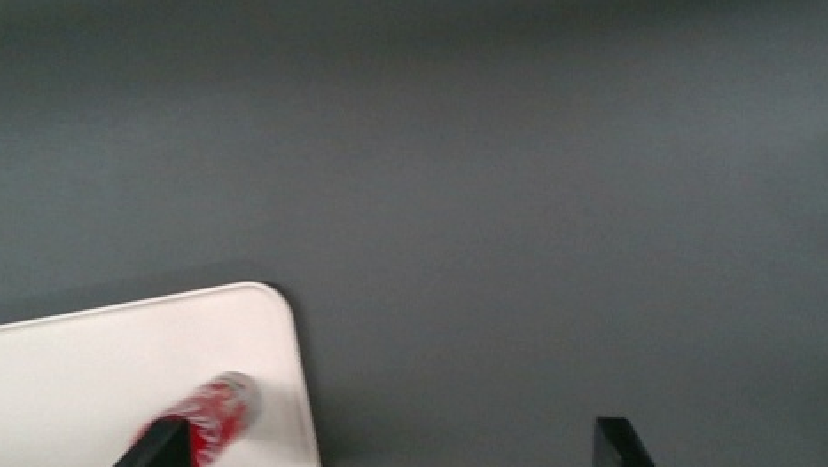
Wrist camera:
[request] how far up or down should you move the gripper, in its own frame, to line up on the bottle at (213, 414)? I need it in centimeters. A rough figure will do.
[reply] 14 cm down
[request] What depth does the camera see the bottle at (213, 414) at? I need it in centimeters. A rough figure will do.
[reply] About 48 cm
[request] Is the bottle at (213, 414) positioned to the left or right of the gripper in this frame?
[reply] Left
